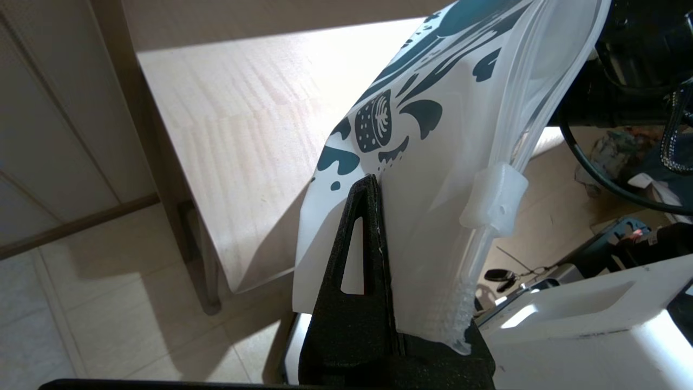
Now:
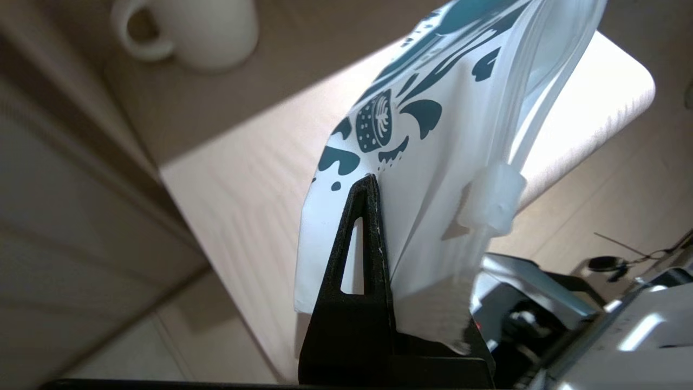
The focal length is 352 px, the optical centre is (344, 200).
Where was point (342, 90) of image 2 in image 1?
[336, 41]
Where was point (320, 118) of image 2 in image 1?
[309, 59]
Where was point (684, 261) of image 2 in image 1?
[557, 275]
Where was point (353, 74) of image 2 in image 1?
[344, 34]
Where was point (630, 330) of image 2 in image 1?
[511, 316]
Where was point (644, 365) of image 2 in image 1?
[519, 333]
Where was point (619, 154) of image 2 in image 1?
[522, 203]
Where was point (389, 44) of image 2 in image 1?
[379, 21]
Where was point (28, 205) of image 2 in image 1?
out of view
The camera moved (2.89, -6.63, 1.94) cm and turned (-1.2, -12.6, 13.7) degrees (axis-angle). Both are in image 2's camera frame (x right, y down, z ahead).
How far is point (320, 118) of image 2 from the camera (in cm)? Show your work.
In image 1: (309, 59)
Lens distortion: small
Without the rotation = (309, 59) rotated by (1.2, 12.6, -13.7) degrees = (353, 55)
Disparity in y = 55 − 118 = -63 px
Pixels from centre = 55 − 200 = -145 px
Depth = (focal length × move down − pixels from centre × move ahead) ÷ disparity = (352 × (-6.63) − (-145) × 1.94) ÷ (-63) = (-2333.76 − (-281.3)) ÷ (-63) = -2052.46 ÷ (-63) = 32.6 cm
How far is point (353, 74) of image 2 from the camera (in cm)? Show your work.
In image 1: (344, 34)
Lens distortion: small
Without the rotation = (344, 34) rotated by (1.2, 12.6, -13.7) degrees = (381, 18)
Disparity in y = 18 − 74 = -56 px
Pixels from centre = 18 − 200 = -182 px
Depth = (focal length × move down − pixels from centre × move ahead) ÷ disparity = (352 × (-6.63) − (-182) × 1.94) ÷ (-56) = (-2333.76 − (-353.08)) ÷ (-56) = -1980.68 ÷ (-56) = 35.4 cm
